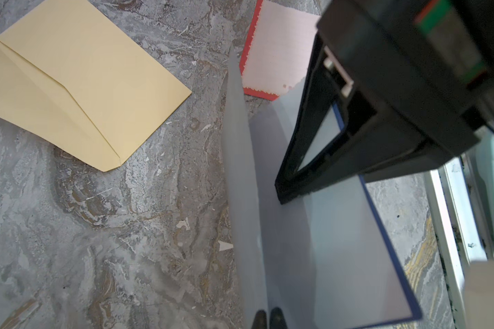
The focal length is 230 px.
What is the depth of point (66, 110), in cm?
25.7
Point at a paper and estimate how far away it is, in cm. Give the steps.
Position in the image: (68, 79)
Edges: (27, 129), (117, 27)
Apparent size = sqrt((117 - 27)**2 + (129 - 27)**2) = 136 px
Actual size ~ 14.9 cm
Depth = focal length * actual size / apparent size = 230 * 14.9 / 136 = 25.2 cm
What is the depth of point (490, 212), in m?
0.239
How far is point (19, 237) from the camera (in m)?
0.230
